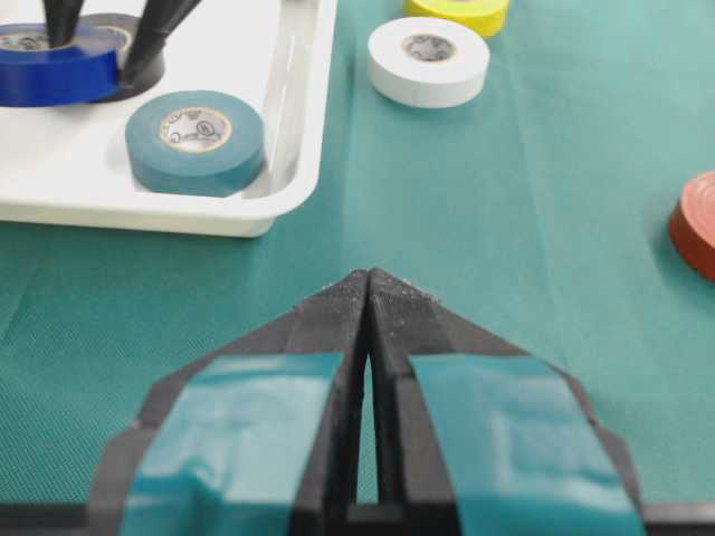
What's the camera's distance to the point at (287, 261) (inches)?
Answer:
13.6 inches
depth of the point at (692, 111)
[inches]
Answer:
18.1 inches
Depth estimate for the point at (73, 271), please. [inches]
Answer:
13.0 inches
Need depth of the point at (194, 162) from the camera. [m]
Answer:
0.361 meters
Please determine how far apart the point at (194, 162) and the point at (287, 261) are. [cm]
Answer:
7.2 centimeters
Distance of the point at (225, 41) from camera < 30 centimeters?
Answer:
No
